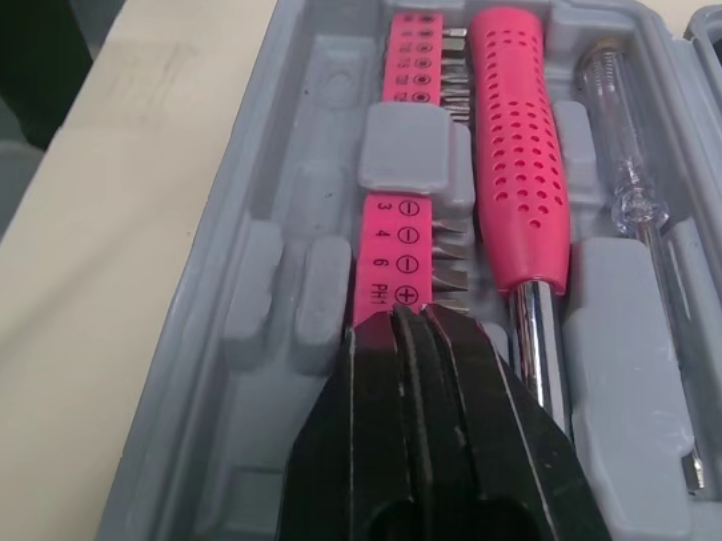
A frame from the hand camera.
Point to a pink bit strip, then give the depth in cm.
(398, 231), 11.6 centimeters
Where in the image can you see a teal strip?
not visible
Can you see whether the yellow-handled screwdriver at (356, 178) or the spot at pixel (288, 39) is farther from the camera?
not visible
